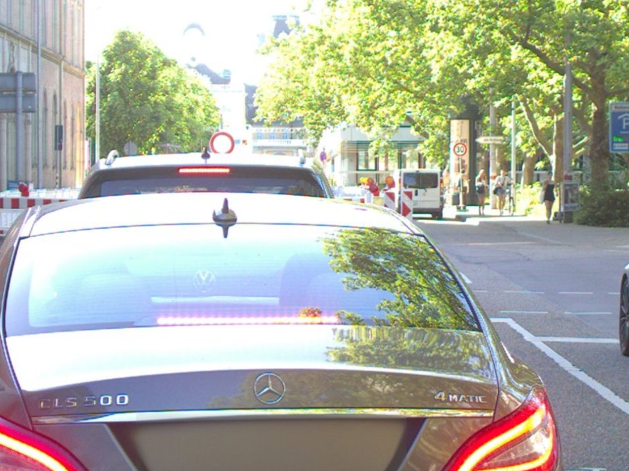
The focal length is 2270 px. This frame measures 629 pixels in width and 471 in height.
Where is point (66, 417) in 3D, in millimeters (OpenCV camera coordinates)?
(-623, 456, 5721)

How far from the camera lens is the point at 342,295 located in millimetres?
6404

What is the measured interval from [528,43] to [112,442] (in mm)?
64246

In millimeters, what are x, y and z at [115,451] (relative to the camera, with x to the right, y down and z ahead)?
(-499, 536, 5689)

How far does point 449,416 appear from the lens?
580cm

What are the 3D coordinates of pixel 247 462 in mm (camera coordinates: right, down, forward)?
(-166, 560, 5668)

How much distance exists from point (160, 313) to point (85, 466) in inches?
39.3

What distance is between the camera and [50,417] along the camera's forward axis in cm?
573

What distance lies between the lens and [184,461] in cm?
573

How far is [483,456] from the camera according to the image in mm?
5806

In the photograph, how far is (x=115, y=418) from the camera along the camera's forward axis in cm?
568

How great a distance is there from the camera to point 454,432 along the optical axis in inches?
231

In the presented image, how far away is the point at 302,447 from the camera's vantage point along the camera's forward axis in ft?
18.8

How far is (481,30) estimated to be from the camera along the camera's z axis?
70305 millimetres
